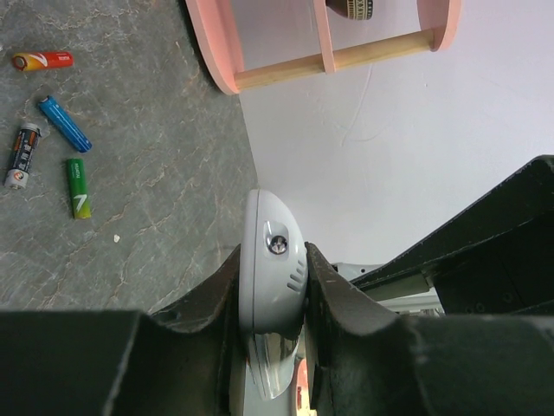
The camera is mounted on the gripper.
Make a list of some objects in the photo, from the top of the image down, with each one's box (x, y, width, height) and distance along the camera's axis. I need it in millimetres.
pink wooden shelf: [185, 0, 276, 94]; 504 mm
red orange battery: [12, 51, 62, 20]; 213 mm
blue battery: [38, 95, 54, 58]; 229 mm
black battery: [4, 123, 36, 66]; 202 mm
green battery: [67, 159, 24, 60]; 237 mm

